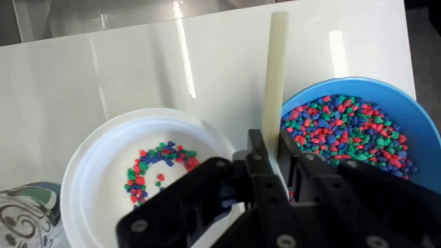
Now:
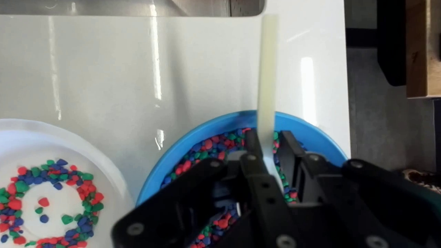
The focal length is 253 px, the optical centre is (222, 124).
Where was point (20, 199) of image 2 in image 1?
[143, 176]
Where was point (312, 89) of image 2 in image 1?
[376, 57]
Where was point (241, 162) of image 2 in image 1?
on the gripper
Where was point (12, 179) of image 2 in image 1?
[136, 160]
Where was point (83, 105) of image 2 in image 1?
[181, 95]
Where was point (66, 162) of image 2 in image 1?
[174, 143]
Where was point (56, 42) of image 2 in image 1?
[154, 45]
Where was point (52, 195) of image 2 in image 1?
[166, 171]
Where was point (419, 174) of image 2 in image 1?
out of view
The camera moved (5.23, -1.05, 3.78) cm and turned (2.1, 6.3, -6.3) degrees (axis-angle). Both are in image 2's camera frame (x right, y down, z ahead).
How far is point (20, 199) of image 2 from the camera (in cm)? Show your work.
Same point in image 1: (143, 176)
Lens distortion: small
With the camera's turn undone = (143, 176) rotated by (-2.1, -6.3, 6.3) degrees = (104, 177)
Parallax in x = 104 - 20 = 84 px
Pixels from centre = 104 - 222 = -118 px
Depth = (focal length * move right - pixels from centre * move ahead) / parallax = (253 * 5.23 - (-118) * 3.78) / 84 = (1323.19 - (-446.04)) / 84 = 1769.23 / 84 = 21.1 cm
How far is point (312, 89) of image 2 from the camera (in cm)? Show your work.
Same point in image 1: (376, 57)
Lens distortion: small
With the camera's turn undone = (376, 57) rotated by (-2.1, -6.3, 6.3) degrees = (345, 85)
Parallax in x = 345 - 312 = 33 px
Pixels from centre = 345 - 222 = 123 px
Depth = (focal length * move right - pixels from centre * move ahead) / parallax = (253 * 5.23 - 123 * 3.78) / 33 = (1323.19 - 464.94) / 33 = 858.25 / 33 = 26.0 cm
